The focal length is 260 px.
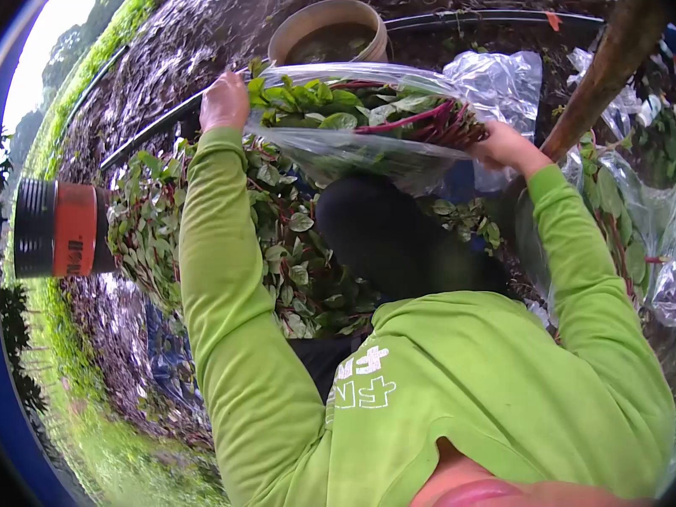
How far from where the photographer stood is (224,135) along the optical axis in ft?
0.905

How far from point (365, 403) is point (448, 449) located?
10.4 centimetres

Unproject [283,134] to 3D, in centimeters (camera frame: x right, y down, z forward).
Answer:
(-8.7, -18.6, 36.8)

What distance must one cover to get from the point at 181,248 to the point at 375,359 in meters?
0.240

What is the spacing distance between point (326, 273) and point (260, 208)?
0.969 ft

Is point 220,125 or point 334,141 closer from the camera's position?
point 220,125

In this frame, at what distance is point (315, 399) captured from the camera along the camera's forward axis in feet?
0.820

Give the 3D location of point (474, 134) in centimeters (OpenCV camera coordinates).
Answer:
(21.1, -18.6, 33.3)

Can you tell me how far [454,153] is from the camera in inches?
14.89

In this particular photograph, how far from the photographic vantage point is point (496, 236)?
704mm

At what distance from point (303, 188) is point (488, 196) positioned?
24.45 inches

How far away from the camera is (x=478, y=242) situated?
73.9 cm

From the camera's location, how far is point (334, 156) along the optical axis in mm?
393

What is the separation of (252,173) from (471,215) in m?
0.731

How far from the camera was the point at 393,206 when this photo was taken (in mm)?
637

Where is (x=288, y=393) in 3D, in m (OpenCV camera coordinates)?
(-0.047, 0.129, 0.211)

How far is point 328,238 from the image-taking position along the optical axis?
0.479 meters

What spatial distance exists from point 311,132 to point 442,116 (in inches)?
7.85

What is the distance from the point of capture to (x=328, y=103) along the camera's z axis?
406mm
